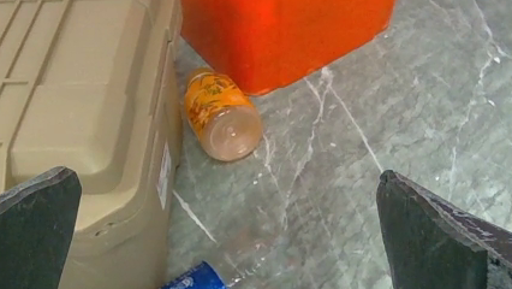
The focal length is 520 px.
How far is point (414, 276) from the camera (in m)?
0.117
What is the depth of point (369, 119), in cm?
56.6
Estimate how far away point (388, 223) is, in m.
0.137
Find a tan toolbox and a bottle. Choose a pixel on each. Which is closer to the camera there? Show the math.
Tan toolbox: at (48, 93), depth ≈ 30.9 cm
Bottle: at (221, 113), depth ≈ 48.8 cm
Depths: 30.9 < 48.8
Closer: tan toolbox
